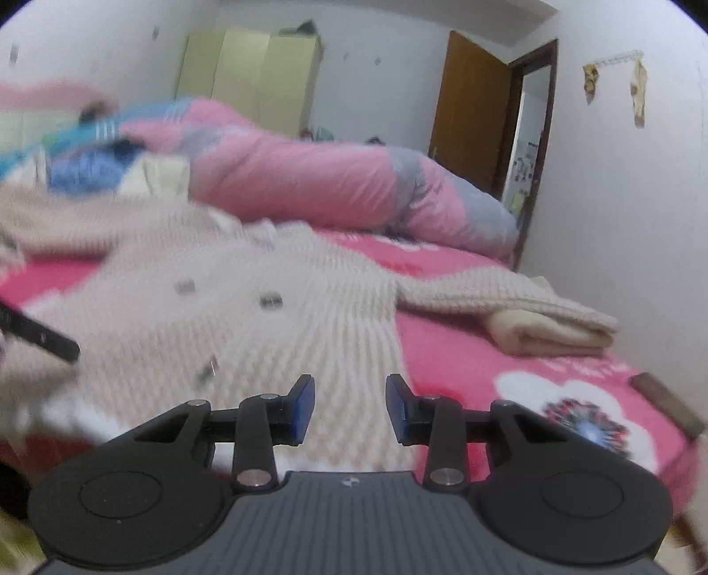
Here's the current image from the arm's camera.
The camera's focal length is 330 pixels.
**Question:** How far does the camera sit from the point at 245,331?
**Answer:** 31.7 centimetres

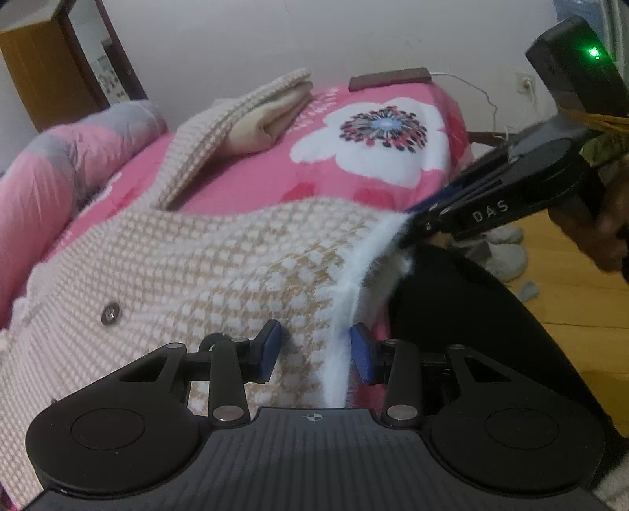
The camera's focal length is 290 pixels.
**Question:** How far does the camera sit from the point at 390,279?
**Answer:** 18.2 centimetres

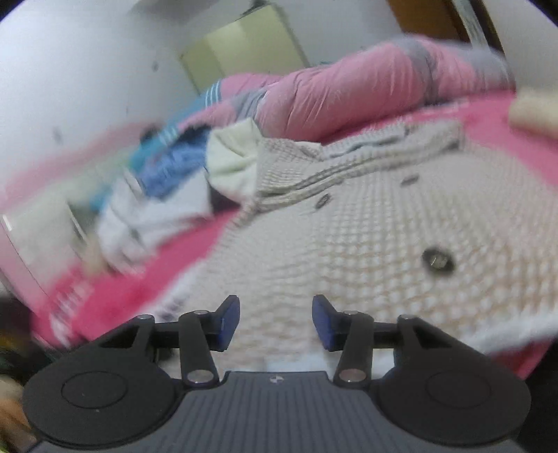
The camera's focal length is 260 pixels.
**Question:** How far does the camera sit from the point at 299,56?
**Answer:** 181.2 centimetres

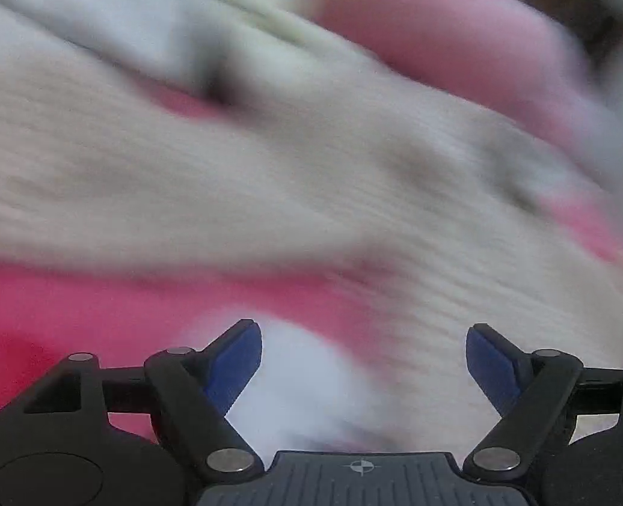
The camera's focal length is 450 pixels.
**Question:** How far does the camera sit from the point at 385,146?
**Answer:** 34.2 centimetres

